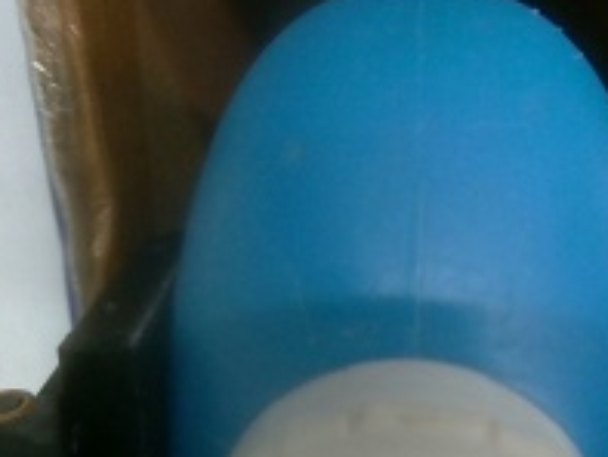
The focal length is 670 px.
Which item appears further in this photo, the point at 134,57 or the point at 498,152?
the point at 134,57

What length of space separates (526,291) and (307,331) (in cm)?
2.3

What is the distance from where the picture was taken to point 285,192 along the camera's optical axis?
7.3cm

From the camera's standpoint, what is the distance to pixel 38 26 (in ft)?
0.28

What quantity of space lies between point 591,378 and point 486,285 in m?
0.01

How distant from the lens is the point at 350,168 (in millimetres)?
71

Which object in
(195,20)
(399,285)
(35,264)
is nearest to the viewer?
(399,285)

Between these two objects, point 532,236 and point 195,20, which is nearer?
point 532,236

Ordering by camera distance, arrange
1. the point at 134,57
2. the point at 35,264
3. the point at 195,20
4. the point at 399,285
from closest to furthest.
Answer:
1. the point at 399,285
2. the point at 134,57
3. the point at 195,20
4. the point at 35,264

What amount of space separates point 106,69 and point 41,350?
0.22 metres

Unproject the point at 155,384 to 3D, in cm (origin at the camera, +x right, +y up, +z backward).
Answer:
(-1.7, -1.7, -7.5)

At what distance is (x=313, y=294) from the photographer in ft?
0.23

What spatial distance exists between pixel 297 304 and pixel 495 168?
2.5cm

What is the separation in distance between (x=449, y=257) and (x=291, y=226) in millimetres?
17

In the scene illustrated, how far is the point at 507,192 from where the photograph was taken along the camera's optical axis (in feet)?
0.23

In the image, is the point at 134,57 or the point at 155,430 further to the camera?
the point at 134,57

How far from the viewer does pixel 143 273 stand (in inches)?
3.32

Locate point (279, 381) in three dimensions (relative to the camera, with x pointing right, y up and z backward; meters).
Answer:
(-0.003, -0.016, -0.069)

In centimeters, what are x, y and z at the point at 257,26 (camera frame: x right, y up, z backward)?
(-1.5, 6.5, -21.8)

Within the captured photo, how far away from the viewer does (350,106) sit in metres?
0.07

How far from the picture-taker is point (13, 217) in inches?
10.65

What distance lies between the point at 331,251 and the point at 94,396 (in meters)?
0.03

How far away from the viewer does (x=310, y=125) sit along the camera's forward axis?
0.244ft
